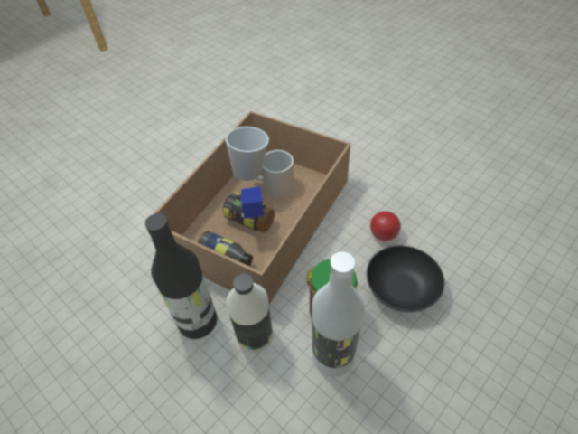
**Farther one, the bottle @ 337,319 or the mug @ 277,180?**
The mug

**What's the camera depth reading for the jar @ 237,216?**
37.6 inches

**Measure how far the bottle @ 337,319 and the spot at 381,224 are from each other.**
13.4 inches

**Which one is less deep in the scene, the spot at 381,224 or the spot at 124,200?**
The spot at 381,224

